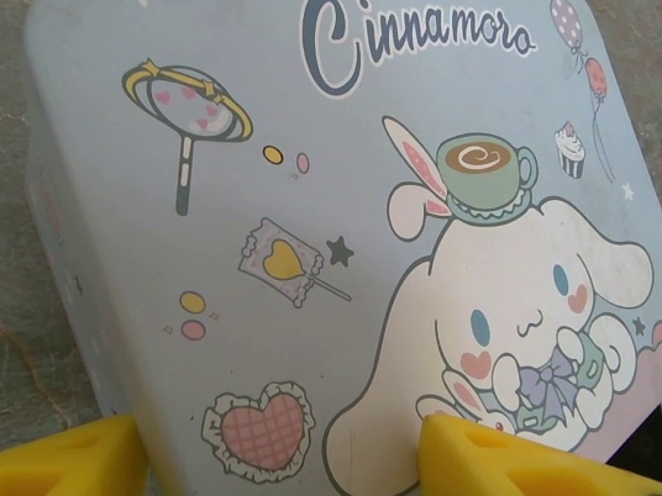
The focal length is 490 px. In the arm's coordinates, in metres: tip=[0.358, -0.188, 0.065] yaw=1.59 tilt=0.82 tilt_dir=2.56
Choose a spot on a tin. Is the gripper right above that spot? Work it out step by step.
Tin: at (293, 211)
Going straight down, the gripper lands at: (280, 441)
Error right in the picture ≈ -0.003 m
Error up in the picture ≈ 0.043 m
Picture right, in the arm's axes = (cos(yaw), sin(yaw)) = (cos(1.59), sin(1.59)) = (-0.019, 1.000)
Picture up, in the arm's axes = (-sin(yaw), cos(yaw)) = (-1.000, -0.019)
Move = error right * picture right + error up * picture up = -0.003 * (-0.019, 1.000) + 0.043 * (-1.000, -0.019) = (-0.043, -0.004) m
Target = tip + move = (0.358, -0.188) + (-0.043, -0.004) = (0.315, -0.192) m
Distance to move = sqrt((-0.043)^2 + (-0.004)^2) = 0.043 m
Lined up (within 0.02 m)? 0.043 >= 0.02, so no
